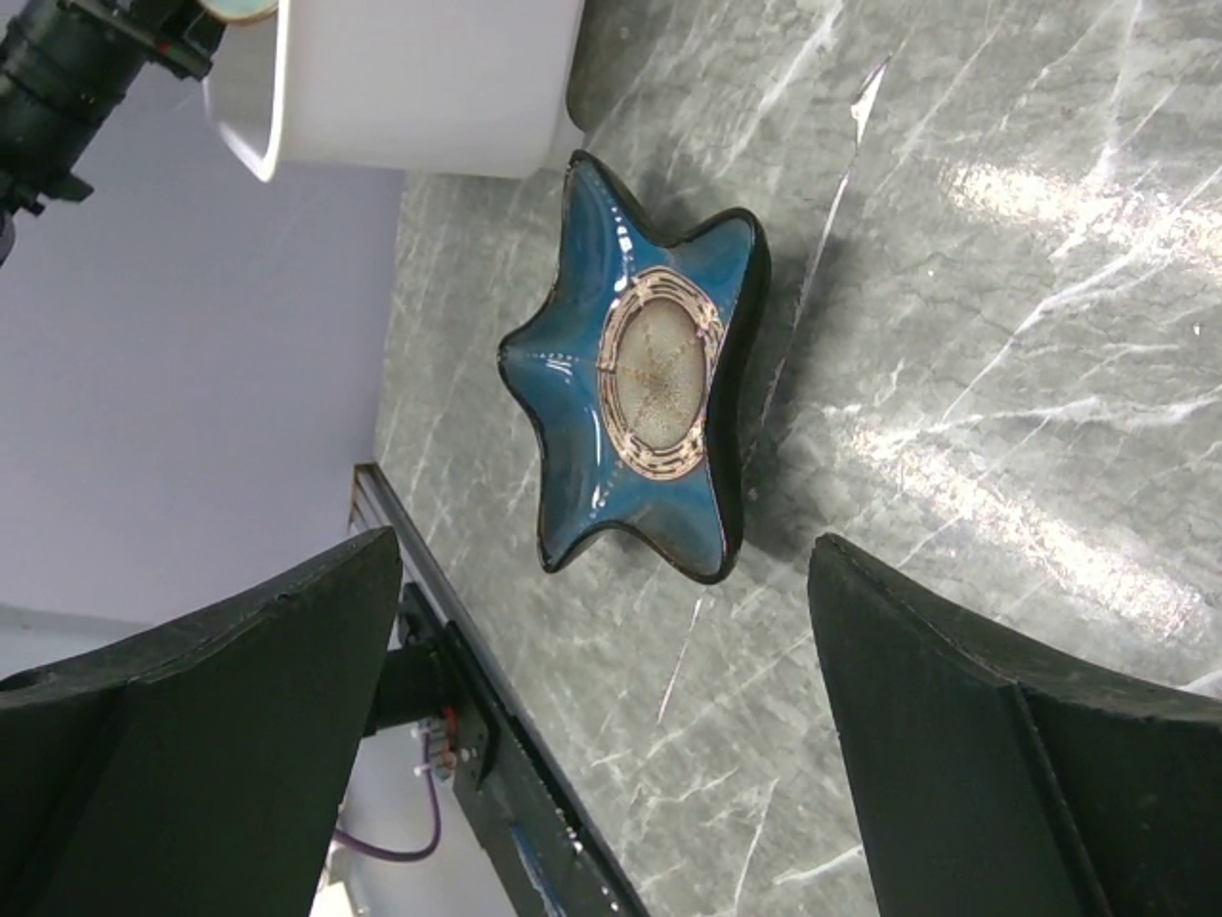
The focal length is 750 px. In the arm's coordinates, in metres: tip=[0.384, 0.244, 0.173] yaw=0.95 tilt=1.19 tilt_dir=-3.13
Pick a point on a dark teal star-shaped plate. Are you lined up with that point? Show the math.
Dark teal star-shaped plate: pixel (621, 371)
Where the gripper would land if lowered vertically: (1023, 505)
Gap right in the image ≈ -0.209 m
Gap up in the image ≈ 0.056 m
Image right, in the arm's axes = (cos(yaw), sin(yaw)) = (cos(0.95), sin(0.95)) = (0.582, 0.813)
Image up, in the arm's axes = (-sin(yaw), cos(yaw)) = (-0.813, 0.582)
Move = gap right × image right + gap up × image up = -0.209 × (0.582, 0.813) + 0.056 × (-0.813, 0.582) = (-0.167, -0.137) m
Goal = tip + move = (0.384, 0.244) + (-0.167, -0.137) = (0.217, 0.107) m
Length of the move = √((-0.167)² + (-0.137)²) = 0.216 m
Lined up (within 0.02 m)? 0.216 ≥ 0.02, so no
